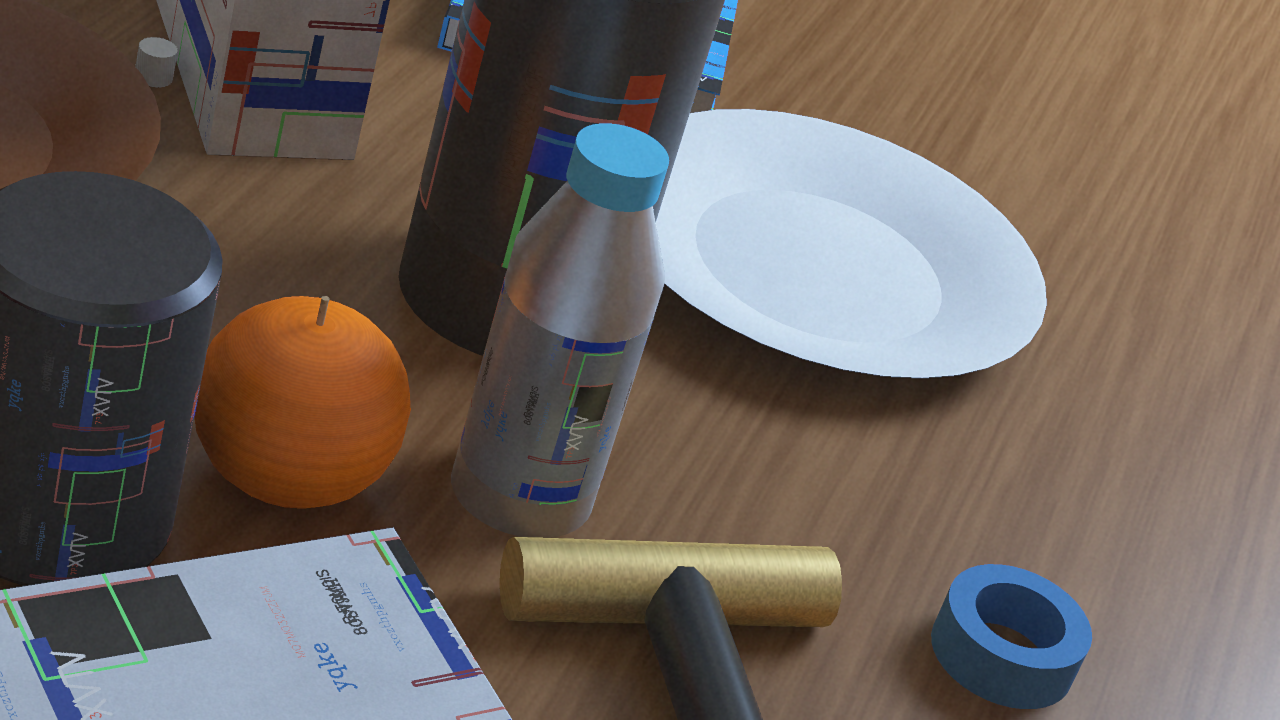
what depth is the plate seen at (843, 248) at ~103.1 cm
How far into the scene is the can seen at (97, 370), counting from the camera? ~70.9 cm
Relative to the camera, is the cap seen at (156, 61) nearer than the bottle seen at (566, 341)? no
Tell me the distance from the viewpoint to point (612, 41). ~83.7 cm
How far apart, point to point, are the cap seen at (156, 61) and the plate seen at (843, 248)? ~28.8 cm
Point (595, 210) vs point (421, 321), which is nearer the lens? point (595, 210)
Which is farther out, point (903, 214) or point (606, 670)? point (903, 214)
